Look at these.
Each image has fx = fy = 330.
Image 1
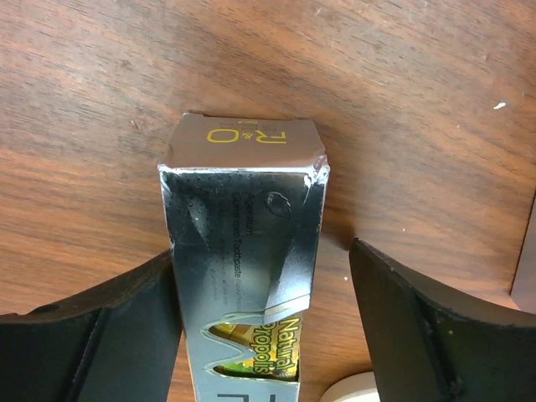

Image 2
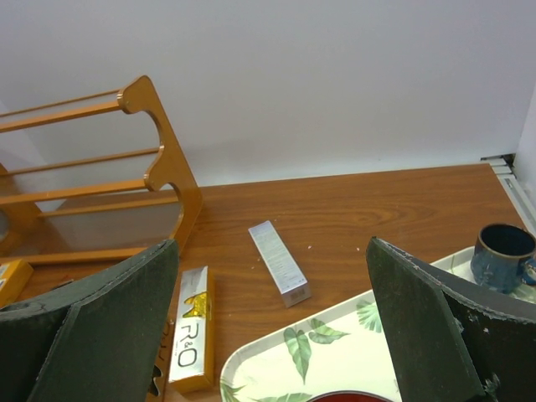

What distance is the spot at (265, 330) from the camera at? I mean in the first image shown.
around 4.7 in
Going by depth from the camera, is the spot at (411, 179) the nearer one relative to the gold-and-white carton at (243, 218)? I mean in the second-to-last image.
no
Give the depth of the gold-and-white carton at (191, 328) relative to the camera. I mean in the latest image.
around 18.5 in
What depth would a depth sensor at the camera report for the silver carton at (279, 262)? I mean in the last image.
around 21.0 in
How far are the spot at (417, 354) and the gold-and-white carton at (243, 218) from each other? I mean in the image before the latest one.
around 2.1 in
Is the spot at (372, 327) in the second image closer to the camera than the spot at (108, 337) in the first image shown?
no
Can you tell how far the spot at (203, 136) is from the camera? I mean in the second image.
around 31.1 in
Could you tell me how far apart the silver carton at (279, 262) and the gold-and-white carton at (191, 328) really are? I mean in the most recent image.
around 6.5 in
